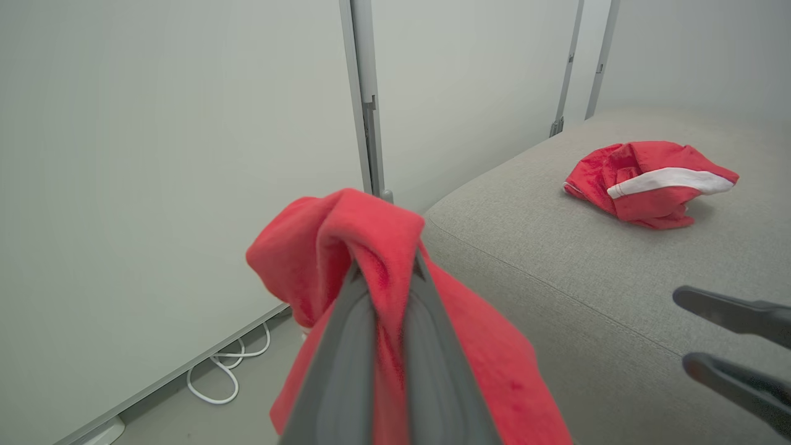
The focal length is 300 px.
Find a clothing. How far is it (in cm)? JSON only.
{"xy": [638, 178], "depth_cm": 39.5}
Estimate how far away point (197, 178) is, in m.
0.516
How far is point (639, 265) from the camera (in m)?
0.371
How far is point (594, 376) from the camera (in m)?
0.351
